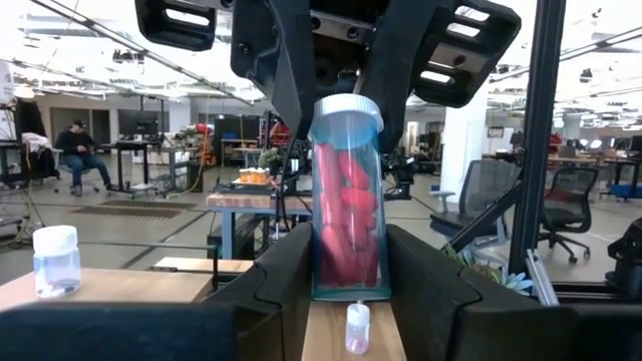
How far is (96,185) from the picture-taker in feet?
16.247

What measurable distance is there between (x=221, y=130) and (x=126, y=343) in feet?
16.939

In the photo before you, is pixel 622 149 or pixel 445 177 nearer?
pixel 445 177

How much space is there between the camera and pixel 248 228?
2.176 meters

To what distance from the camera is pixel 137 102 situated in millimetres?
4897

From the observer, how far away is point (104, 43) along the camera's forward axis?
4551mm

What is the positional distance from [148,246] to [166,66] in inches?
117.25

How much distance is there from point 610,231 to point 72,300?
5.122m

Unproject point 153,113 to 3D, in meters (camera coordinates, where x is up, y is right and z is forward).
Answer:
(1.042, -2.540, 4.845)

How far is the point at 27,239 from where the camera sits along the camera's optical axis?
10.041 feet

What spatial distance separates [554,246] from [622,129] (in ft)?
8.252

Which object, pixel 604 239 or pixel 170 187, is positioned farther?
pixel 170 187

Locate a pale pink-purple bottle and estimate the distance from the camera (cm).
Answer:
(357, 333), 46.3 cm

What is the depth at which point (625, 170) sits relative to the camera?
458.6 cm

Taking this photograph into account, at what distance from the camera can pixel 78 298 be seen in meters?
0.302

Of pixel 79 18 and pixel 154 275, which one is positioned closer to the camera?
pixel 154 275

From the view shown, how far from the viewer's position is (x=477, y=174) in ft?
9.939

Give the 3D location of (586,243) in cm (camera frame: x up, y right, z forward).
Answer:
(-63.5, 278.4, 339.9)
